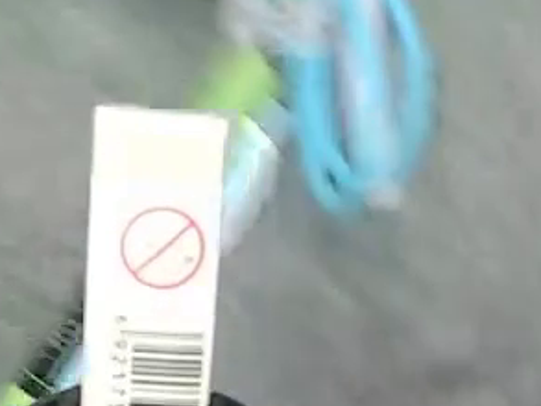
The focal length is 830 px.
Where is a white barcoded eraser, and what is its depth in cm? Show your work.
Position in the image: (144, 342)
Opposite edges: (83, 335), (212, 342)
Span in the image = √((212 - 83)² + (342 - 335)²) = 129 px
Physical span ≈ 1.8 cm
Depth = focal length × physical span / span in the image = 830 × 1.8 / 129 = 11.6 cm
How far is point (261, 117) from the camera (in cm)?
24.8
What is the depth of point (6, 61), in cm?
23.3
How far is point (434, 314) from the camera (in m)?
0.261
